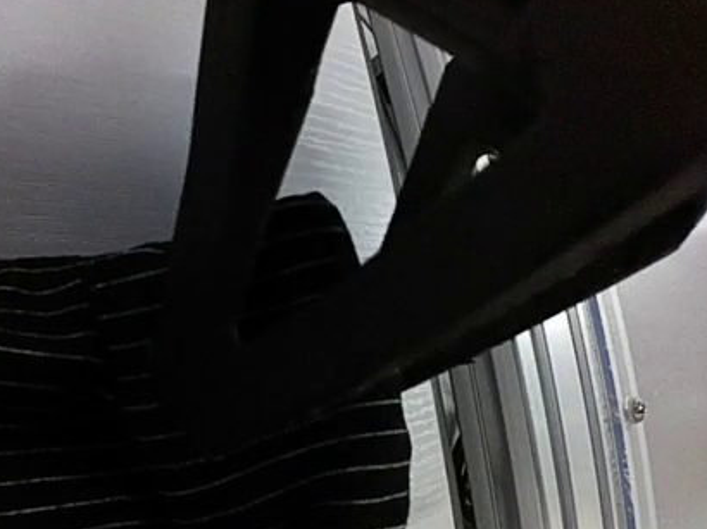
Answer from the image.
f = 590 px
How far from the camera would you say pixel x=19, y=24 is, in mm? 108 mm
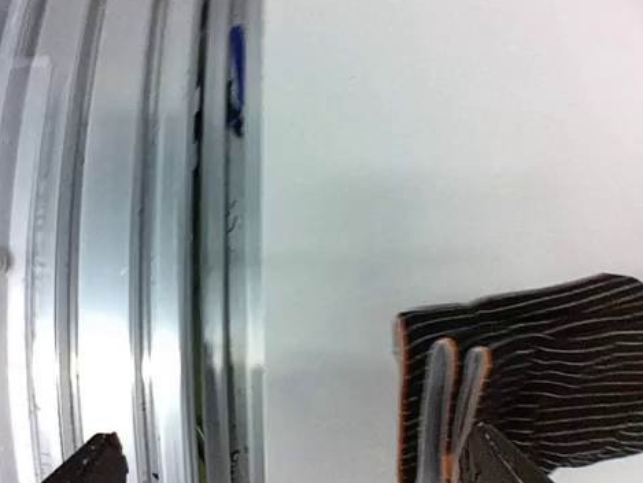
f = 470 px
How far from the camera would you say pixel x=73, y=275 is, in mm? 156 mm
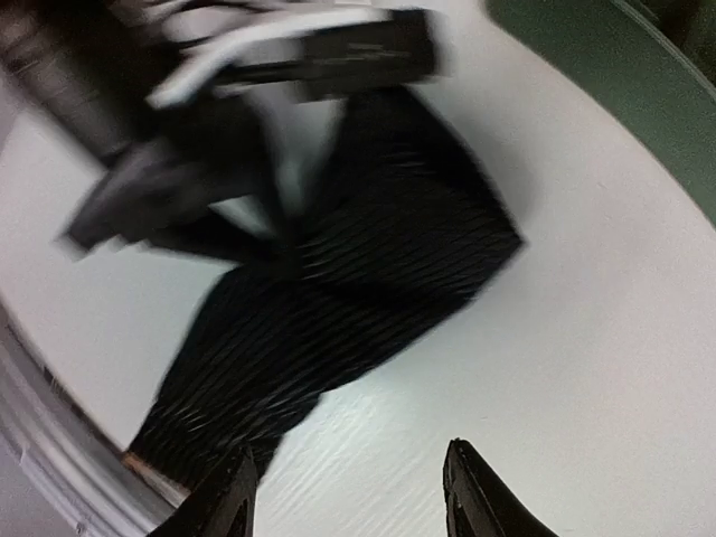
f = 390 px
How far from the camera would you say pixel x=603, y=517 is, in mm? 188 mm
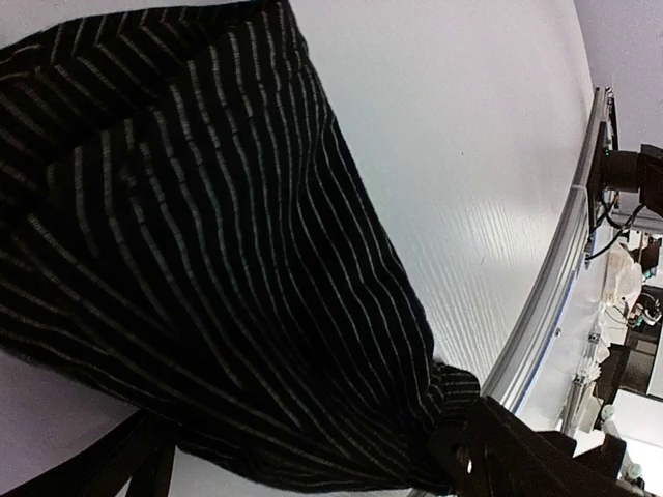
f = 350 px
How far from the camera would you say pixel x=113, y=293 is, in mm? 75 mm
